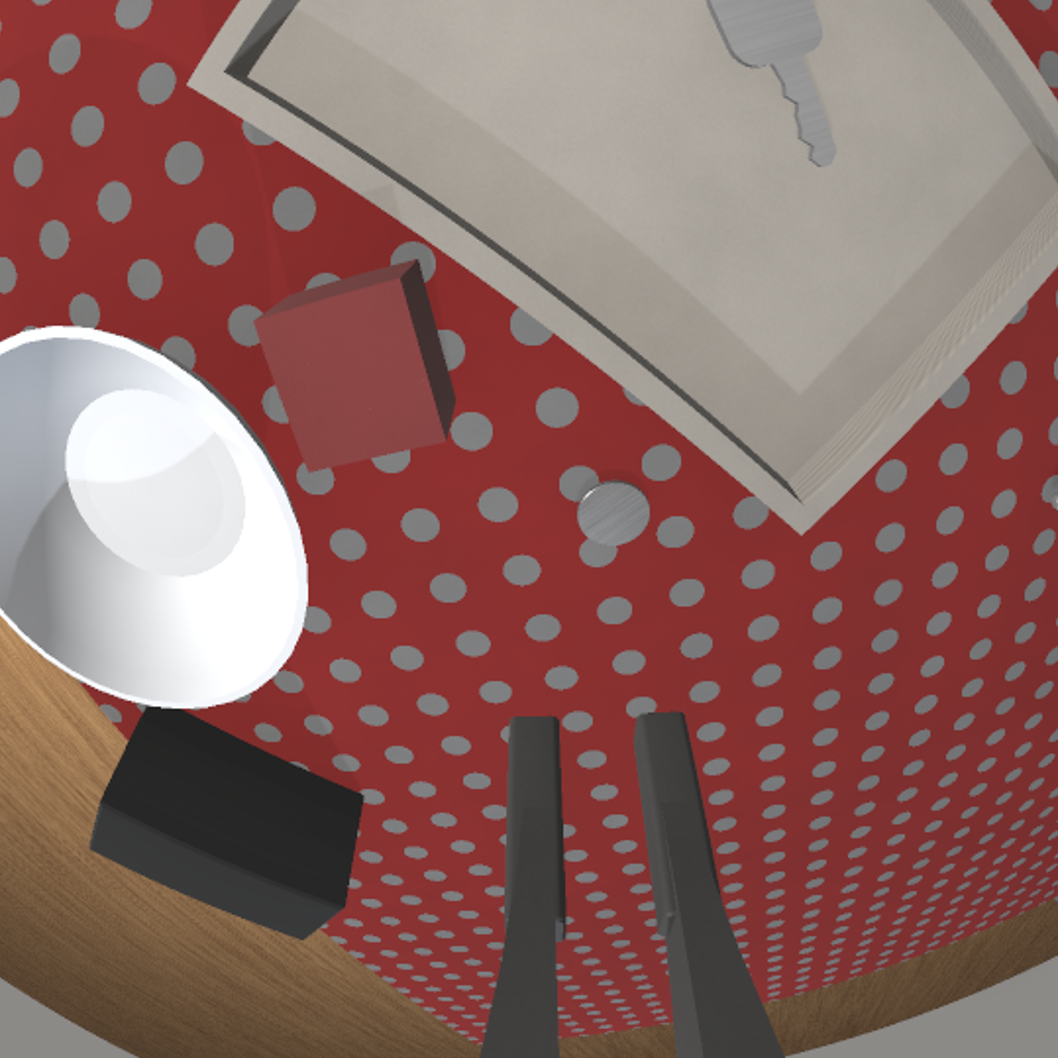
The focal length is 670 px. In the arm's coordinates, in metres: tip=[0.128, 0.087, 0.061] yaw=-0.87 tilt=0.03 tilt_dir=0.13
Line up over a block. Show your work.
Block: pixel (360, 366)
Going straight down, the gripper lands at: (565, 480)
Error right in the picture: about -0.050 m
Error up in the picture: about 0.048 m
Picture right, in the arm's axes = (cos(yaw), sin(yaw)) = (cos(-0.87), sin(-0.87)) = (0.645, -0.764)
Picture up, in the arm's axes = (-sin(yaw), cos(yaw)) = (0.764, 0.645)
Move = error right * picture right + error up * picture up = -0.050 * (0.645, -0.764) + 0.048 * (0.764, 0.645) = (0.004, 0.069) m
Target = tip + move = (0.128, 0.087) + (0.004, 0.069) = (0.132, 0.156) m
Length of the move = sqrt(0.004^2 + 0.069^2) = 0.069 m
Lined up to begin with (within 0.02 m)? 0.069 >= 0.02, so no
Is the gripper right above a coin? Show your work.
Coin: pixel (613, 513)
Going straight down, the gripper lands at: (565, 480)
Error right in the picture: about 0.014 m
Error up in the picture: about -0.011 m
Picture right, in the arm's axes = (cos(yaw), sin(yaw)) = (cos(-0.87), sin(-0.87)) = (0.645, -0.764)
Picture up, in the arm's axes = (-sin(yaw), cos(yaw)) = (0.764, 0.645)
Move = error right * picture right + error up * picture up = 0.014 * (0.645, -0.764) + (-0.011) * (0.764, 0.645) = (0.001, -0.018) m
Target = tip + move = (0.128, 0.087) + (0.001, -0.018) = (0.129, 0.069) m
Length of the move = sqrt(0.001^2 + (-0.018)^2) = 0.018 m
Lined up (within 0.02 m)? 0.018 < 0.02, so yes
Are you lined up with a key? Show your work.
Key: pixel (784, 52)
Going straight down, the gripper lands at: (565, 480)
Error right in the picture: about 0.055 m
Error up in the picture: about 0.125 m
Picture right, in the arm's axes = (cos(yaw), sin(yaw)) = (cos(-0.87), sin(-0.87)) = (0.645, -0.764)
Picture up, in the arm's axes = (-sin(yaw), cos(yaw)) = (0.764, 0.645)
Move = error right * picture right + error up * picture up = 0.055 * (0.645, -0.764) + 0.125 * (0.764, 0.645) = (0.131, 0.039) m
Target = tip + move = (0.128, 0.087) + (0.131, 0.039) = (0.259, 0.126) m
Length of the move = sqrt(0.131^2 + 0.039^2) = 0.137 m
Lined up (within 0.02 m)? 0.137 >= 0.02, so no
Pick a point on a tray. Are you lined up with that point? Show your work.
Tray: pixel (699, 195)
Going straight down, the gripper lands at: (565, 480)
Error right in the picture: about 0.035 m
Error up in the picture: about 0.085 m
Picture right, in the arm's axes = (cos(yaw), sin(yaw)) = (cos(-0.87), sin(-0.87)) = (0.645, -0.764)
Picture up, in the arm's axes = (-sin(yaw), cos(yaw)) = (0.764, 0.645)
Move = error right * picture right + error up * picture up = 0.035 * (0.645, -0.764) + 0.085 * (0.764, 0.645) = (0.088, 0.028) m
Target = tip + move = (0.128, 0.087) + (0.088, 0.028) = (0.216, 0.115) m
Length of the move = sqrt(0.088^2 + 0.028^2) = 0.092 m
Lined up (within 0.02 m)? 0.092 >= 0.02, so no
